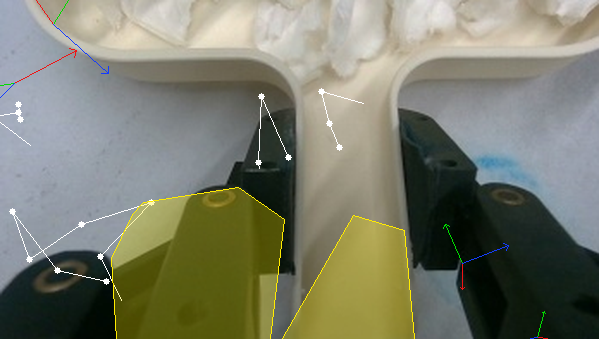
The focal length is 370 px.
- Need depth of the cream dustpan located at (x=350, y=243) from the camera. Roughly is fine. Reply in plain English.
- Close to 9 cm.
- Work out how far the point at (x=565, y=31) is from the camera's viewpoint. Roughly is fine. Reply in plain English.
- Maybe 10 cm.
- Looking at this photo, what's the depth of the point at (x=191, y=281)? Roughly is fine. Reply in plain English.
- Somewhere near 5 cm.
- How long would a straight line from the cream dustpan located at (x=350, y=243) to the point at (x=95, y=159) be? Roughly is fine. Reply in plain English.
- Estimated: 8 cm.
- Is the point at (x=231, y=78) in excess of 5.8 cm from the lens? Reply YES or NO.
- YES
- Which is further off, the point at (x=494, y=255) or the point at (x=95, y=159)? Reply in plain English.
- The point at (x=95, y=159) is the farther one.
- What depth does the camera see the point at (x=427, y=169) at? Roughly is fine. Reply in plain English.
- 7 cm or so.
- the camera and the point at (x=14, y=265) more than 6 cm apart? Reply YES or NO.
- YES
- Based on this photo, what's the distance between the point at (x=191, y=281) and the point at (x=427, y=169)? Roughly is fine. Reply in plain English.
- 5 cm
